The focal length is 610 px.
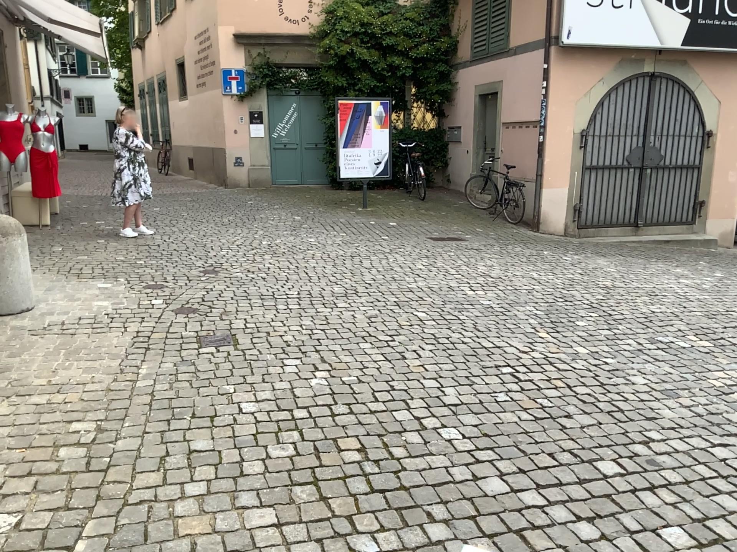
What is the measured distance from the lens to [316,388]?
11.0 feet

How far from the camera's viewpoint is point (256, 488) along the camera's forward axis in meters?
2.39

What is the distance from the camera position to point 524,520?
2.30 meters

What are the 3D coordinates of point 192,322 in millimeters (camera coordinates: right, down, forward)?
(-1222, 330, 4398)

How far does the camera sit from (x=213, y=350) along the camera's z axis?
3.84 m

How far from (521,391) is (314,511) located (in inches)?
65.4

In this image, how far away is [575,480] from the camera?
2.59m

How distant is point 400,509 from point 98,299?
3471mm

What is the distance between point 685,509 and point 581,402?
987 millimetres

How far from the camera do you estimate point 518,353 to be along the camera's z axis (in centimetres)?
415

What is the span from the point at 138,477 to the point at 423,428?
1.30 metres

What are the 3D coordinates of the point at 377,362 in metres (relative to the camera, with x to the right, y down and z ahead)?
(0.09, 0.54, 3.80)

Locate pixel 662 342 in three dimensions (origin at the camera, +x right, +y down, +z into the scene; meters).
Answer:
(2.29, 0.50, 4.66)

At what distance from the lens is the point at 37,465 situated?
245cm

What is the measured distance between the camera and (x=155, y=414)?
2959 mm

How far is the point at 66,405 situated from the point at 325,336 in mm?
1740

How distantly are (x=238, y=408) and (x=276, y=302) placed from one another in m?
1.97

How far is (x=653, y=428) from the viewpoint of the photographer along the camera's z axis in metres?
3.13
